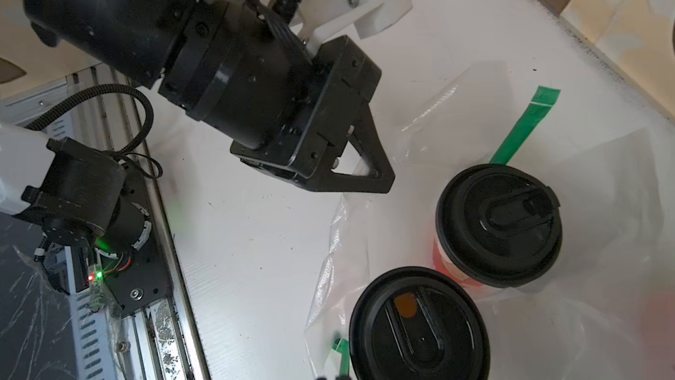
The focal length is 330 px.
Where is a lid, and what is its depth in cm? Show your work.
Pixel: (418, 339)
Edges: (350, 352), (488, 342)
Apparent size = √((488 − 350)² + (352 − 342)²) = 138 px
Actual size ≈ 9.0 cm
Distance from the camera = focal length × actual size ÷ apparent size = 330 × 9.0 ÷ 138 = 21.5 cm
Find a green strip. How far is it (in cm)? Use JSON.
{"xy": [545, 97], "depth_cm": 20.8}
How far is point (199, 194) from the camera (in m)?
0.457
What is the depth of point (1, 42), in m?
0.478
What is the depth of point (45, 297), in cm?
40.6
